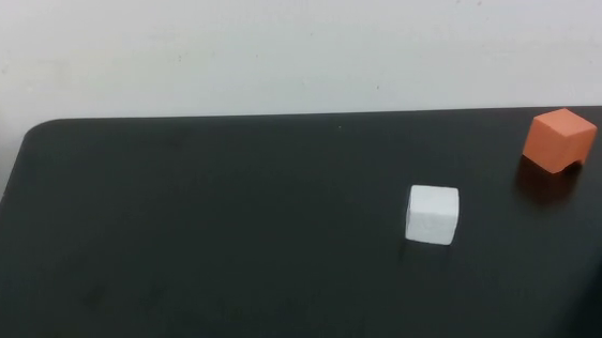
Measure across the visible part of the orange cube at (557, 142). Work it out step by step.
Actual size ≈ 5.3 cm
Edges: (545, 168), (572, 113)
Size in the image = √((572 − 545)² + (168 − 113)²) = 61 px
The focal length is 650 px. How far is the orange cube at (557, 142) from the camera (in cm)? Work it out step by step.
Depth = focal length × actual size ÷ size in the image = 650 × 5.3 ÷ 61 = 56.5 cm
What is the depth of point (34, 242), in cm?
47.9
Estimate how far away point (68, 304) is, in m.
0.429
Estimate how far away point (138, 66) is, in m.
0.597
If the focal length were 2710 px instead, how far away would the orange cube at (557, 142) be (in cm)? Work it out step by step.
Depth = focal length × actual size ÷ size in the image = 2710 × 5.3 ÷ 61 = 235.5 cm
